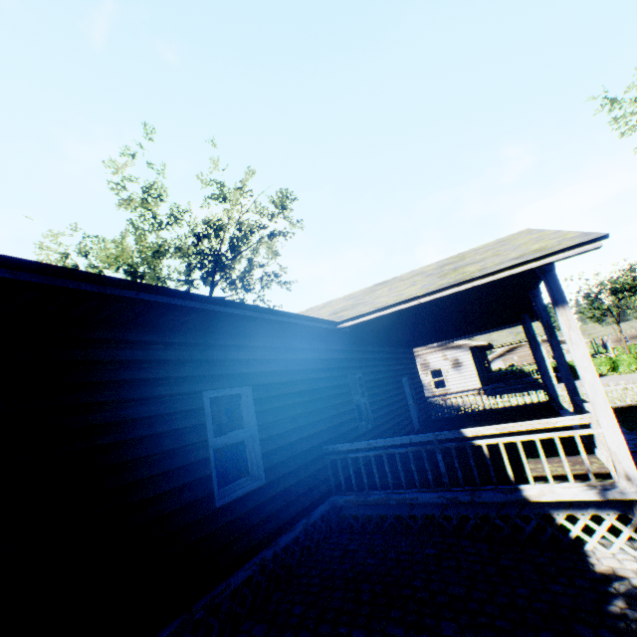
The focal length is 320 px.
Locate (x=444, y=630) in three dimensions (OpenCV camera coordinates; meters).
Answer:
(1.40, 3.48, 3.55)

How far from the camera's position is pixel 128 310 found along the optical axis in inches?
141

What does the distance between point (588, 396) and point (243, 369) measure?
5446 mm

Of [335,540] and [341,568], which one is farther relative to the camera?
[335,540]

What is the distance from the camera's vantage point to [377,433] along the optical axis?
962 centimetres

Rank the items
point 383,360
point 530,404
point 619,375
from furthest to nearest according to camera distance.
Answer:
point 619,375
point 530,404
point 383,360

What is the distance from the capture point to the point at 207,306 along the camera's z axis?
369 centimetres

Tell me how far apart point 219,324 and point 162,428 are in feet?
5.29

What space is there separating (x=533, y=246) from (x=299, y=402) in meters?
5.42

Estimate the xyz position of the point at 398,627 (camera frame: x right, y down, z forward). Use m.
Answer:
(0.92, 3.56, 3.67)

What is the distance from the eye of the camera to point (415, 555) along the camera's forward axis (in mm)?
5043

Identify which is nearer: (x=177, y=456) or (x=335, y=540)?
(x=177, y=456)

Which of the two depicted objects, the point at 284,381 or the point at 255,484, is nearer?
the point at 255,484

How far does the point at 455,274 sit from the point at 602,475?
161 inches

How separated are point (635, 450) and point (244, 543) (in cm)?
787

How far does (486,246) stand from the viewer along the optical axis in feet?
31.2

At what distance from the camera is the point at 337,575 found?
16.2 feet

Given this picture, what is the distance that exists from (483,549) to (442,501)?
821mm

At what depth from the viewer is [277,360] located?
6500 mm

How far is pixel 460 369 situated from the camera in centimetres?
2247

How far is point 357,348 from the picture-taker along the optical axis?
1021cm

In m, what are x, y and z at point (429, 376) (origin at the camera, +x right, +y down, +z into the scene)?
(8.18, 4.29, 23.47)

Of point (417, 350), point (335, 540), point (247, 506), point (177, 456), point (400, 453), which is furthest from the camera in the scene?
point (417, 350)
